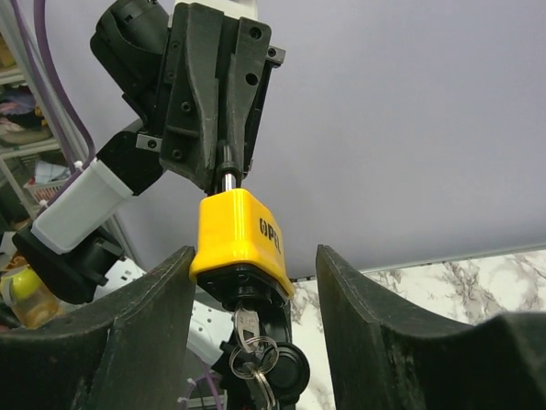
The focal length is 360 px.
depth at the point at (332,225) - 0.774 meters
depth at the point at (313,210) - 0.752 meters
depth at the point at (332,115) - 0.650 meters
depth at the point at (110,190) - 0.378 meters
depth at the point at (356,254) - 0.815 meters
